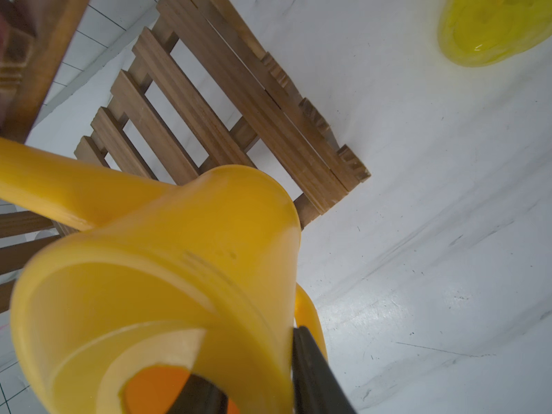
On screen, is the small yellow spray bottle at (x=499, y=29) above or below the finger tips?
In the shot, the small yellow spray bottle at (x=499, y=29) is above the finger tips.

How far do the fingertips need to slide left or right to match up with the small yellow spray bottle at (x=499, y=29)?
Roughly 23.5 cm to the right for the small yellow spray bottle at (x=499, y=29).

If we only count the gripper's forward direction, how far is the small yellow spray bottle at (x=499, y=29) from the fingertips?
22.0 cm in the pointing direction.

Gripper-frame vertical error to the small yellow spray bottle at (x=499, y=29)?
The TCP, moving up or down in the tool frame to center on the small yellow spray bottle at (x=499, y=29), needs to go 13.3 cm up.

